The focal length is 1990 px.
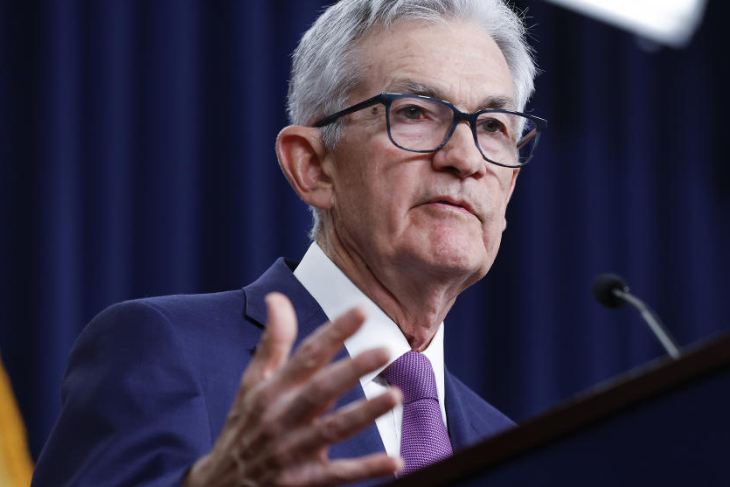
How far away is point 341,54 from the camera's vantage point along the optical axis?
140 inches

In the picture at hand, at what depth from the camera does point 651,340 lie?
8.54 metres

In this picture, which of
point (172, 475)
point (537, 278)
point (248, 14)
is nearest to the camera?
point (172, 475)

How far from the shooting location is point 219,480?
181 centimetres

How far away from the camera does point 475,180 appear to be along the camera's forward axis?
3337mm

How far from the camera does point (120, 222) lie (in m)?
5.69

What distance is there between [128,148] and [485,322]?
2.27 metres

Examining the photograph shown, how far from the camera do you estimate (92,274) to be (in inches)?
222

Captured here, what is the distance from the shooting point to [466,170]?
10.9 feet

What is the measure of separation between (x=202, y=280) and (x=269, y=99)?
71cm

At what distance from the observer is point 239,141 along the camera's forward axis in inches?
247

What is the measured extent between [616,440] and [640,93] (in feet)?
24.1

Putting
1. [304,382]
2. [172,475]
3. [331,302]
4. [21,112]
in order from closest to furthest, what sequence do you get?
[304,382]
[172,475]
[331,302]
[21,112]

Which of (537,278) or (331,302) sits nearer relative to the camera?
(331,302)

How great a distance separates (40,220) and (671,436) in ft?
13.8

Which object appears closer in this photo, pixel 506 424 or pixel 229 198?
pixel 506 424

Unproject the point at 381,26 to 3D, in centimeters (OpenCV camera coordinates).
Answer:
(3, -39, 354)

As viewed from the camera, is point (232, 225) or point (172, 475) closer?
point (172, 475)

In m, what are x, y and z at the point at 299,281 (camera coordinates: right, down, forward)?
(-0.11, 0.06, 3.31)

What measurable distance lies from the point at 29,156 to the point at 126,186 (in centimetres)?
40

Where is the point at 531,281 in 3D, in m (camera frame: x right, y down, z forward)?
(0.65, 0.15, 7.82)

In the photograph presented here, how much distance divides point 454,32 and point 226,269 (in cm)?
277

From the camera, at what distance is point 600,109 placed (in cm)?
842
